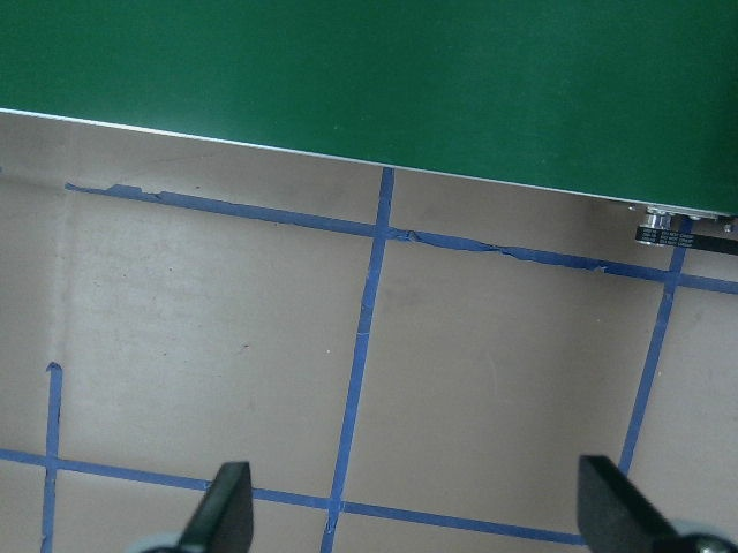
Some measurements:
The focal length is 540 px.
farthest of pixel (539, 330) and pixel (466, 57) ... Pixel (539, 330).
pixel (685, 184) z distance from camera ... 34.9 centimetres.
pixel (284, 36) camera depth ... 33.6 centimetres.
